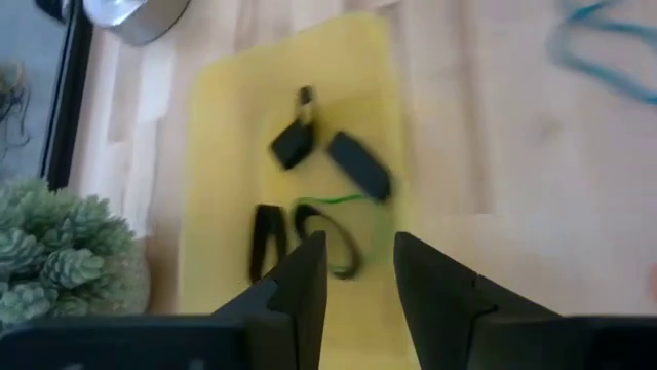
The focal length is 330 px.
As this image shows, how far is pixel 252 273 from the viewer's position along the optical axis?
21.9cm

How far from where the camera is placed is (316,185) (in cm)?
23.2

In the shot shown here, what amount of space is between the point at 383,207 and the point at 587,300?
11.3 centimetres

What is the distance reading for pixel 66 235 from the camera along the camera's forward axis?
19.8 cm

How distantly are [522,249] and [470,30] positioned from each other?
138 millimetres

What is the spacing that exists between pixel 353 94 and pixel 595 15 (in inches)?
5.66

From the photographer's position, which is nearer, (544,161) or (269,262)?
(544,161)

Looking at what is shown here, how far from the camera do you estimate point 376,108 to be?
0.741 ft

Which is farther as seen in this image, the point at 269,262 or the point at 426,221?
the point at 269,262

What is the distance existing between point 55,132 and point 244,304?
40.6cm

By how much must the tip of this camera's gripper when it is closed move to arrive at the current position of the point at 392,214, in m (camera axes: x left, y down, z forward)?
(-0.028, -0.003, 0.097)

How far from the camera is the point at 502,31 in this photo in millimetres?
203

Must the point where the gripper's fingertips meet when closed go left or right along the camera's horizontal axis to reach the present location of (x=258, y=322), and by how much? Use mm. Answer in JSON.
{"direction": "left", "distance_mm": 19}

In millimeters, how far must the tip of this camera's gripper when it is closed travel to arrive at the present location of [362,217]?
105

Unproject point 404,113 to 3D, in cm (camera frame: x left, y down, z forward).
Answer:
(-4.8, -4.9, 21.8)

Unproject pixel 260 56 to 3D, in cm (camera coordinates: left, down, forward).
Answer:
(4.2, -7.7, 19.4)

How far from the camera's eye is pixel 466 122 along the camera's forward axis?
201 millimetres

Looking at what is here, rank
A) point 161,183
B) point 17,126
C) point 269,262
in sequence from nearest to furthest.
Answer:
point 269,262, point 161,183, point 17,126

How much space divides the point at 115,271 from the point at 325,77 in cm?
18.6

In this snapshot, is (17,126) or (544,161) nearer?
(544,161)

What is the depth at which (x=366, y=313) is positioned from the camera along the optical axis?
202 mm

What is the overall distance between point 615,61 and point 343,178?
0.537ft

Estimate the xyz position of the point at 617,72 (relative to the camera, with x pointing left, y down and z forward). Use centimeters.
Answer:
(-15.2, -6.1, 17.5)

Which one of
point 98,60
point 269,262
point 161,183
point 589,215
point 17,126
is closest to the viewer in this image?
point 589,215

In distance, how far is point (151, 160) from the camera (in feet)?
1.007

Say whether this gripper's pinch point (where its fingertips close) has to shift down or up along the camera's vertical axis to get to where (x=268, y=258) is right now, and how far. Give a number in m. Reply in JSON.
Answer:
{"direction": "down", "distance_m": 0.028}

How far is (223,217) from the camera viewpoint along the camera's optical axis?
214mm
